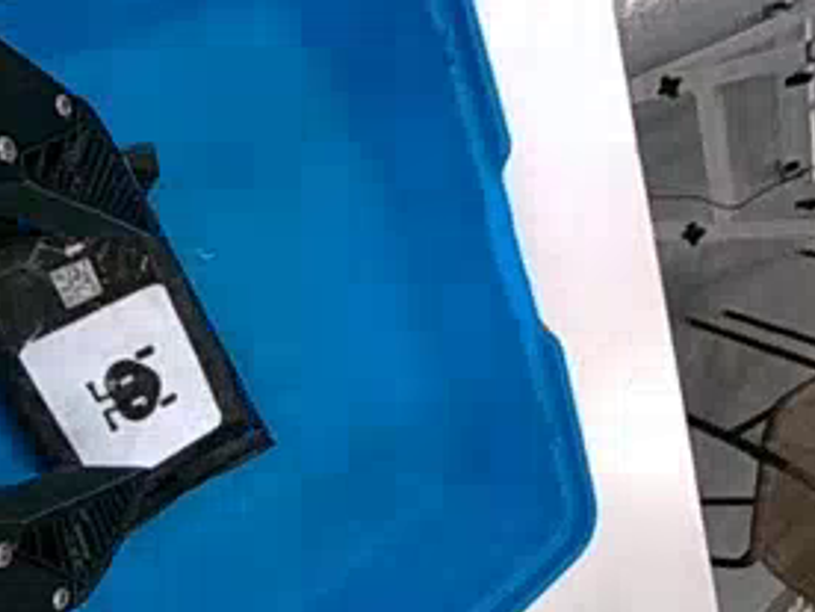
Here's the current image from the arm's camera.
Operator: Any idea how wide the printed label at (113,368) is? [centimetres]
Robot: 5.5 cm
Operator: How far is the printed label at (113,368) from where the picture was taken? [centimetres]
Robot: 23.6 cm
